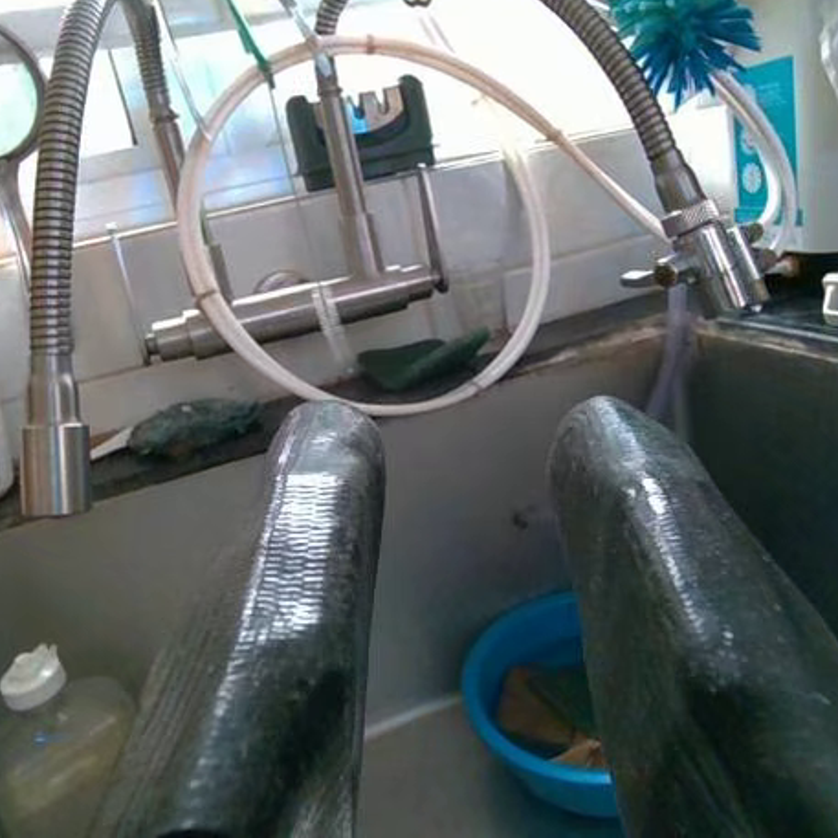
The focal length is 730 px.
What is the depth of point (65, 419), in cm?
26.1
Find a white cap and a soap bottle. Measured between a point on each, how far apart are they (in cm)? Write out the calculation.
White cap: pixel (33, 681), depth ≈ 35.0 cm
Soap bottle: pixel (54, 754), depth ≈ 35.5 cm
Difference across the image ≈ 3.9 cm
Depth difference = 35.5 - 35.0 = 0.5 cm
Straight-line distance = √(difference across the image² + depth difference²) = √(3.9² + 0.5²) = 3.9 cm
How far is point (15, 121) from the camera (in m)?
0.411
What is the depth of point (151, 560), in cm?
40.8
